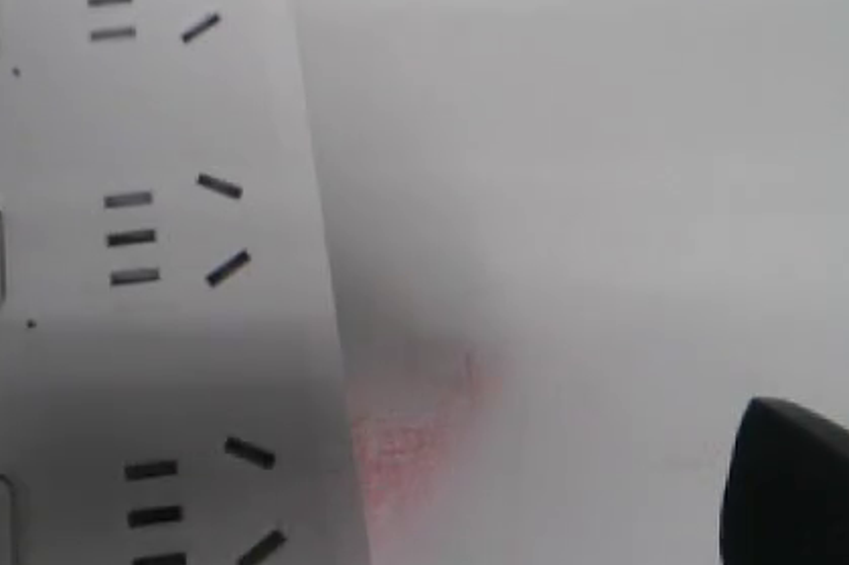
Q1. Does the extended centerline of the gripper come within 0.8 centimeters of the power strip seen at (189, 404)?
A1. no

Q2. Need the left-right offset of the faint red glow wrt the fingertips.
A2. Looks like 1.8 centimeters to the right.

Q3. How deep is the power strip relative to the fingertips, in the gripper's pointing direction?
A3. Approx. 3.3 centimeters.

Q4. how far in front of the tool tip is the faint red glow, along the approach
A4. 5.8 centimeters in the pointing direction.

